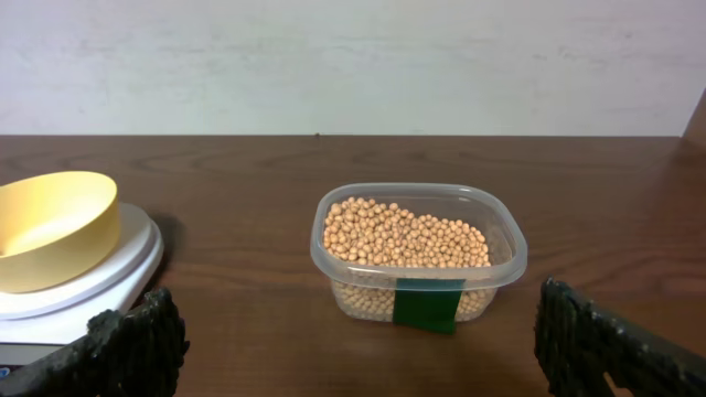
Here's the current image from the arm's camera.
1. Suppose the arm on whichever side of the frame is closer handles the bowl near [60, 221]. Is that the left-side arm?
yes
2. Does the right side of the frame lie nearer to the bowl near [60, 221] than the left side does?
no
